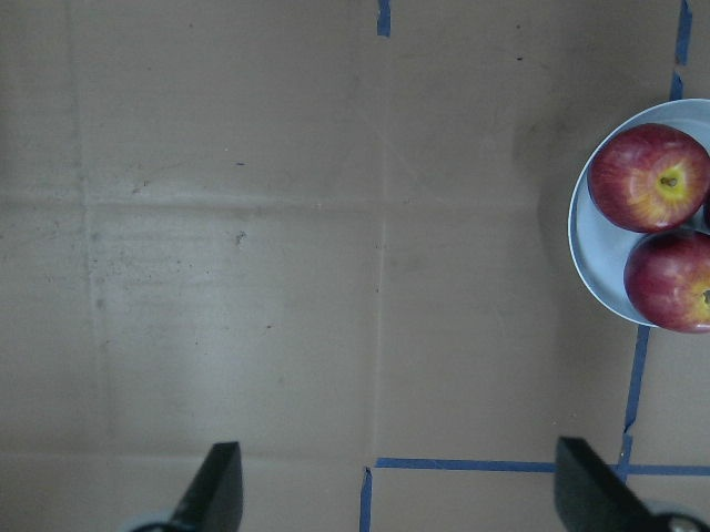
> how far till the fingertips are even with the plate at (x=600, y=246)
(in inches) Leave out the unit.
10.8
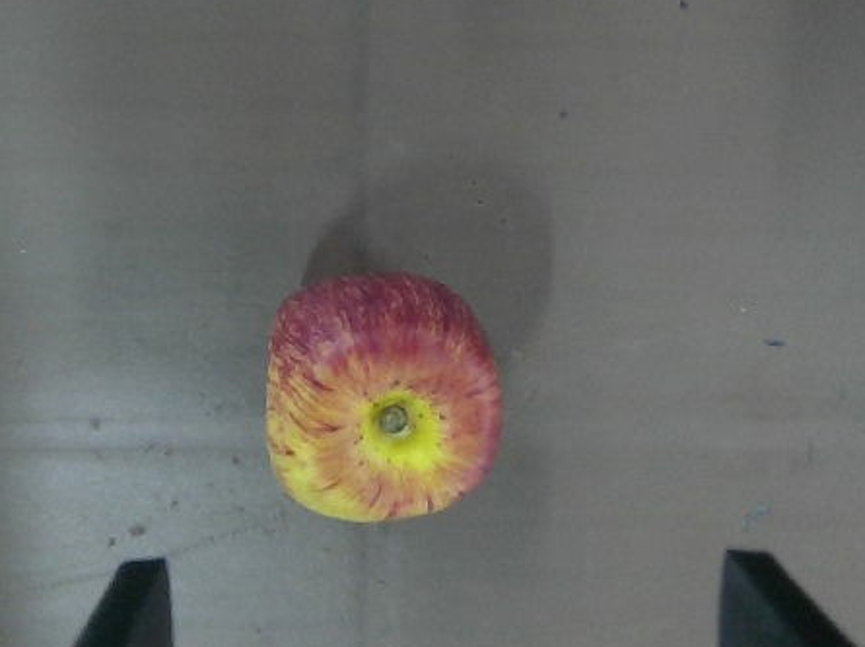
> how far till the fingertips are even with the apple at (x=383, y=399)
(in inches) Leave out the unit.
3.1
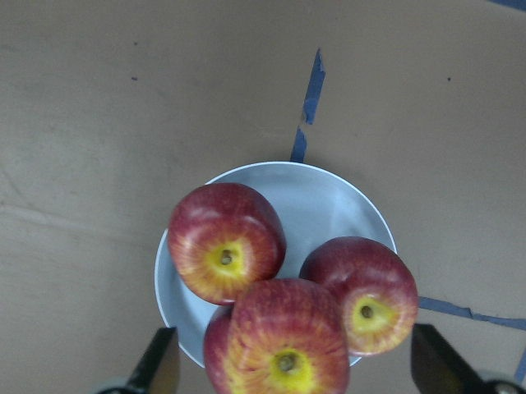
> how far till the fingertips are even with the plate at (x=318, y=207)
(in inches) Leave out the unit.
5.3
